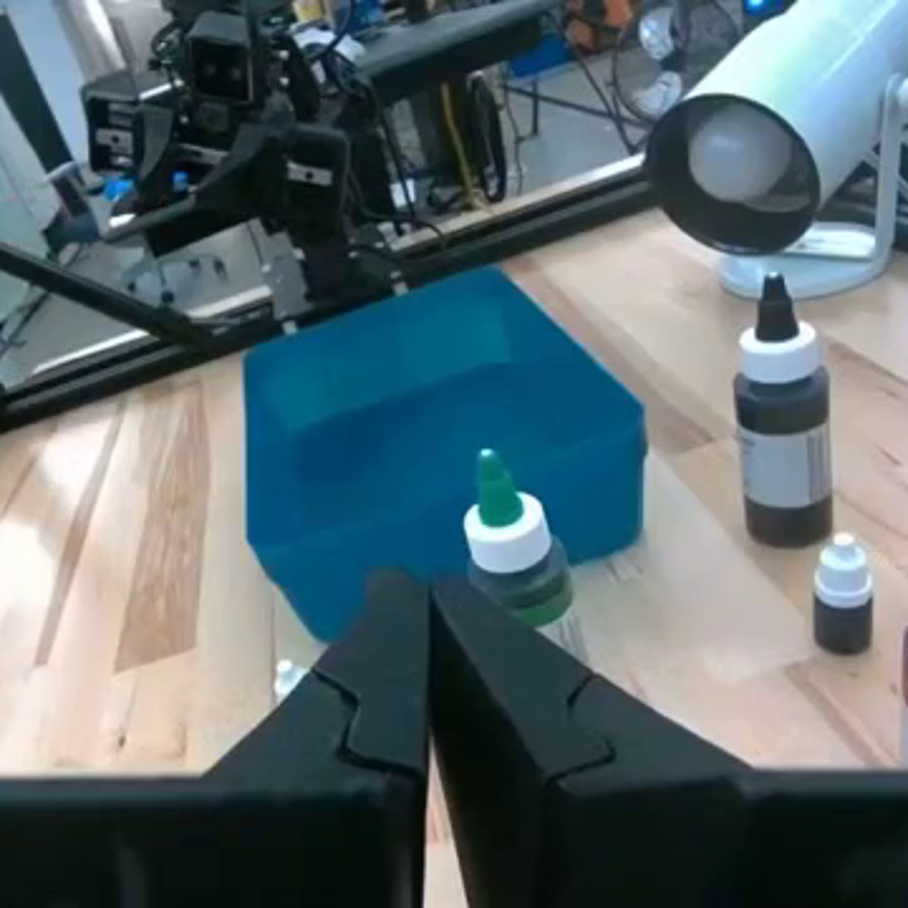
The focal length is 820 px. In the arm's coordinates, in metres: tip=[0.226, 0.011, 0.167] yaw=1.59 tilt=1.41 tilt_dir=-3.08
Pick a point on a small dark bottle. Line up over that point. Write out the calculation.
Small dark bottle: at (780, 387)
Where the gripper would land: below the image
Error right in the image ≈ 0.136 m
Error up in the image ≈ 0.199 m
Image right, in the arm's axes = (cos(yaw), sin(yaw)) = (cos(1.59), sin(1.59)) = (-0.019, 1.000)
Image up, in the arm's axes = (-sin(yaw), cos(yaw)) = (-1.000, -0.019)
Move = error right · image right + error up · image up = 0.136 · (-0.019, 1.000) + 0.199 · (-1.000, -0.019) = (-0.202, 0.132) m
New position = tip + move = (0.226, 0.011) + (-0.202, 0.132) = (0.024, 0.143) m
Length of the move = √((-0.202)² + 0.132²) = 0.241 m
Lined up already (within 0.02 m)? 0.241 ≥ 0.02, so no
